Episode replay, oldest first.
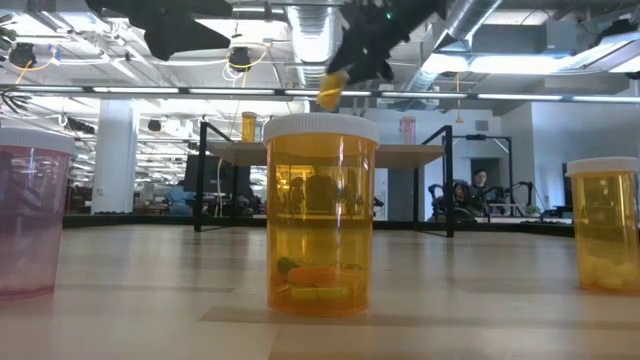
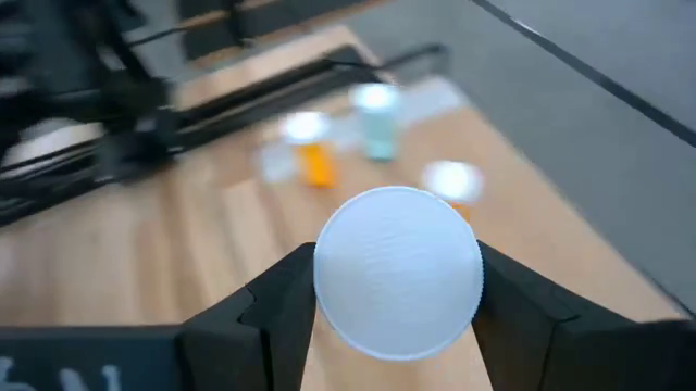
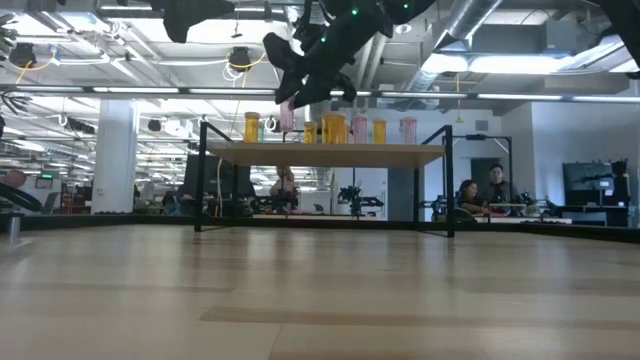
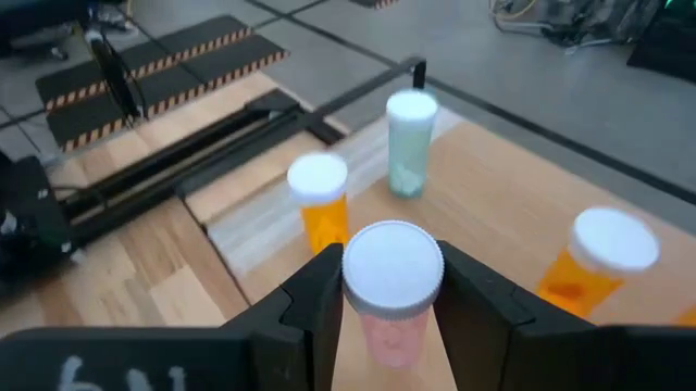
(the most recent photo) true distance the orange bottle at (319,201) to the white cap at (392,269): 0.068 m
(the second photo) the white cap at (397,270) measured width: 0.043 m
